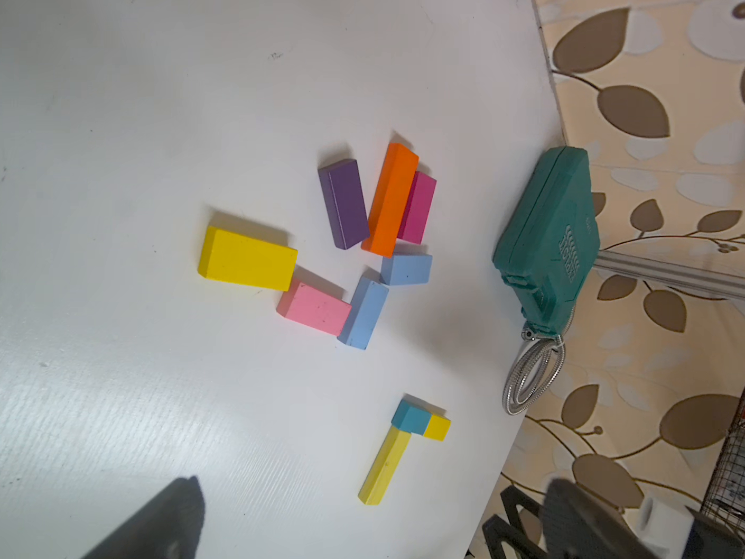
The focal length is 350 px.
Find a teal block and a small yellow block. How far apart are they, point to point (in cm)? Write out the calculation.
Teal block: at (411, 420), depth ≈ 42.7 cm
Small yellow block: at (238, 259), depth ≈ 22.7 cm
Offset across the image ≈ 20.9 cm
Depth offset = 42.7 − 22.7 = 20.0 cm
Total distance = √(offset across the image² + depth offset²) = √(20.9² + 20.0²) = 28.9 cm
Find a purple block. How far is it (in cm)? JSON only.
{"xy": [340, 177], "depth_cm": 26.7}
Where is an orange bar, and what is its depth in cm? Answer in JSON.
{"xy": [400, 159], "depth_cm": 30.1}
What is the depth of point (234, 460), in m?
0.28
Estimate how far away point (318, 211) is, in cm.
27.5
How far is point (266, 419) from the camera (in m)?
0.29
